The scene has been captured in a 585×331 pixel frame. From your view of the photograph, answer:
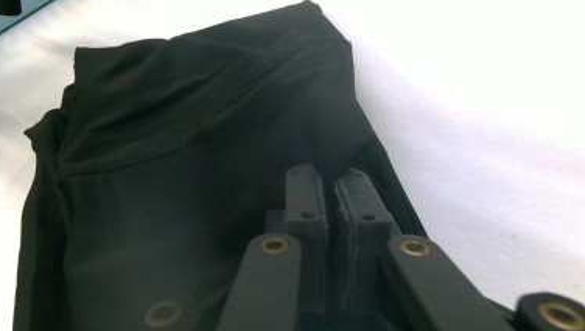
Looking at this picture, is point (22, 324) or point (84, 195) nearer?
point (22, 324)

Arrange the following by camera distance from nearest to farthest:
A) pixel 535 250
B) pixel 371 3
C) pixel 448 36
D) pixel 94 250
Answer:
1. pixel 535 250
2. pixel 94 250
3. pixel 448 36
4. pixel 371 3

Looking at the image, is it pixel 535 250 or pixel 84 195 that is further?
pixel 84 195

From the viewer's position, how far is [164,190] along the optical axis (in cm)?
18.8

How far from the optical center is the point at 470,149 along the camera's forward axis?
17.2 centimetres

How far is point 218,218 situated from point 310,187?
79mm

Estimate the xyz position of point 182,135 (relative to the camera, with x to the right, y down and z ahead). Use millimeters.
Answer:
(-66, -18, 204)

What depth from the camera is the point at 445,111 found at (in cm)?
18.8

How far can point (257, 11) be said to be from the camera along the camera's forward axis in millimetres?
280

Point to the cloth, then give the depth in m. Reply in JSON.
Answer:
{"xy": [199, 163], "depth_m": 0.189}

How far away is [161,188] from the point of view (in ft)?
0.62

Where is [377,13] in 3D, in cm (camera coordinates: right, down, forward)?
(6.2, -11.1, 24.8)

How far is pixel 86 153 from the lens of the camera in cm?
21.7

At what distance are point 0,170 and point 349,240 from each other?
0.870 ft

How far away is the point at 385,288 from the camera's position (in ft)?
0.24

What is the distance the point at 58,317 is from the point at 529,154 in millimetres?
245

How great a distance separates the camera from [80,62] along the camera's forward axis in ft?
0.91

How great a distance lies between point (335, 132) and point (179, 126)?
0.10 m
